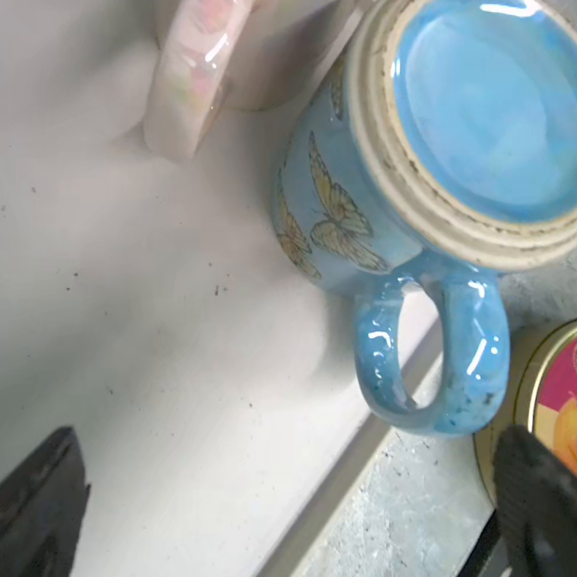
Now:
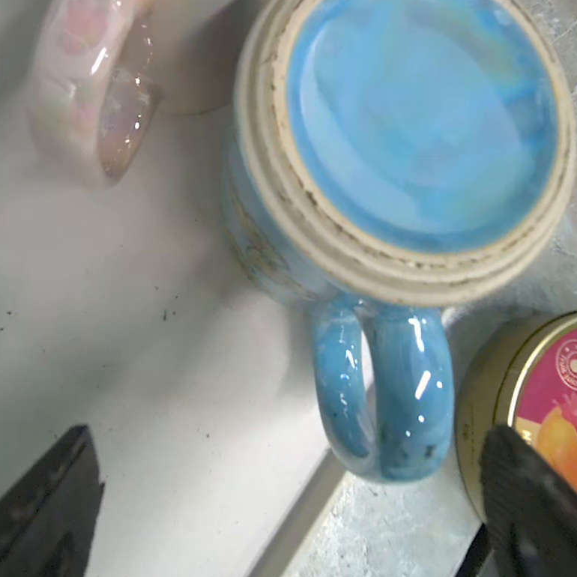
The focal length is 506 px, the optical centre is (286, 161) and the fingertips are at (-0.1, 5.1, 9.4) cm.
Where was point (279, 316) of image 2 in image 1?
[319, 302]
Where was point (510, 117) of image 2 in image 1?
[569, 120]
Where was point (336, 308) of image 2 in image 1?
[399, 278]
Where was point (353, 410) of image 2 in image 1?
[389, 382]
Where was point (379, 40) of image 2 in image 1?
[464, 47]
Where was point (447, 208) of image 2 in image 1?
[520, 187]
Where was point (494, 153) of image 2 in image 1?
[557, 147]
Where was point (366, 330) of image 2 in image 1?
[432, 293]
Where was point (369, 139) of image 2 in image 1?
[457, 125]
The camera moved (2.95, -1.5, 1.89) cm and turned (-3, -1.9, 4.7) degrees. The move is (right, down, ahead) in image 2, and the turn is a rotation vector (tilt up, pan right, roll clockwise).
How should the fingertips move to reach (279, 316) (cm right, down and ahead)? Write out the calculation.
In image 1: (319, 302)
Lens distortion: small
Without the rotation = (319, 302) rotated by (3, 1.9, -4.7) degrees = (346, 270)
Parallax in x = 346 - 279 = 67 px
Pixels from centre = 346 - 286 = 60 px
Depth = (focal length * move right - pixels from centre * move ahead) / parallax = (506 * 2.95 - 60 * 1.89) / 67 = (1492.7 - 113.4) / 67 = 1379.3 / 67 = 20.6 cm
Right of the camera ~ -0.3 cm
Down from the camera ~ 5.9 cm
From the fingertips = (right, down, depth) - fingertips = (-0.3, 5.9, 20.6) - (-0.1, 5.1, 9.4) = (-0.2, 0.8, 11.2) cm
If I closed now, would that point be between the fingertips? no
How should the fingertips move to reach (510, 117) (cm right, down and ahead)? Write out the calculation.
In image 1: (569, 120)
Lens distortion: small
Without the rotation = (569, 120) rotated by (3, 1.9, -4.7) degrees = (588, 68)
Parallax in x = 588 - 510 = 78 px
Pixels from centre = 588 - 286 = 302 px
Depth = (focal length * move right - pixels from centre * move ahead) / parallax = (506 * 2.95 - 302 * 1.89) / 78 = (1492.7 - 570.78) / 78 = 921.92 / 78 = 11.8 cm
Right of the camera = (x - centre x) * depth / focal length = (510 - 286) * 11.8 / 506 = 5.2 cm
Down from the camera = (y - centre y) * depth / focal length = (117 - 161) * 11.8 / 506 = -1.0 cm
From the fingertips = (right, down, depth) - fingertips = (5.2, -1.0, 11.8) - (-0.1, 5.1, 9.4) = (5.3, -6.1, 2.4) cm
If I closed now, would that point be between the fingertips? no
